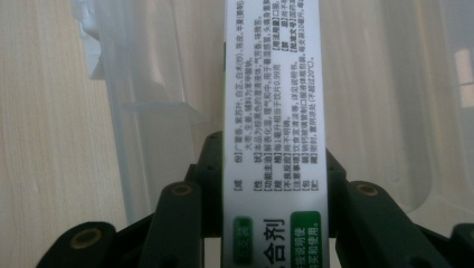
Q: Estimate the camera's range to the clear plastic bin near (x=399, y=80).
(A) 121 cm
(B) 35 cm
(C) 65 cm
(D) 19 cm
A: D
